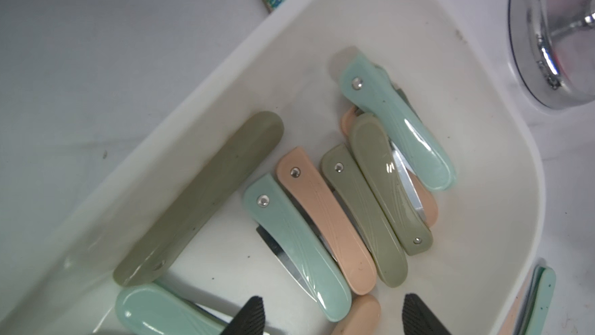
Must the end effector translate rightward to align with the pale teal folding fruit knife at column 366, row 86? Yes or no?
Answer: yes
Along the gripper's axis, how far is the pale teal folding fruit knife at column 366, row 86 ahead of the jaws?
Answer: 7.6 centimetres
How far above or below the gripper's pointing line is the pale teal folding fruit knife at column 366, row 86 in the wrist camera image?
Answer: up by 7.1 centimetres
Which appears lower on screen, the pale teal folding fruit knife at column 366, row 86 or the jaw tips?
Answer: the jaw tips
